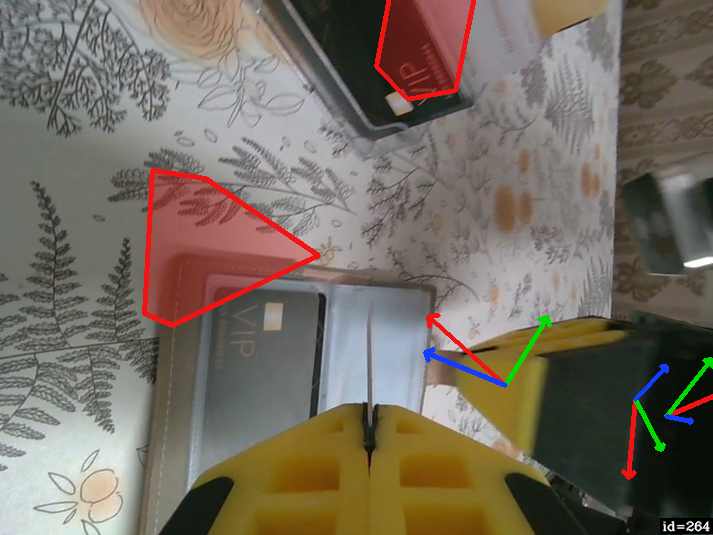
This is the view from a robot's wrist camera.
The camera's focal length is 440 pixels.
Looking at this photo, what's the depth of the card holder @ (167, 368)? Approximately 0.147 m.
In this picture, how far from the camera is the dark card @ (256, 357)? Approximately 0.167 m.
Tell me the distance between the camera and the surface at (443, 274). Approximately 0.279 m.
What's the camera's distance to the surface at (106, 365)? Approximately 0.136 m.
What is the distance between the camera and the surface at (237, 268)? Approximately 0.169 m.
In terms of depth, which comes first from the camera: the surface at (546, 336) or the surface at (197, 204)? The surface at (197, 204).
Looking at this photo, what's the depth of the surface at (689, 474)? Approximately 0.138 m.
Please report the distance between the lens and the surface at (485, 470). Approximately 0.064 m.
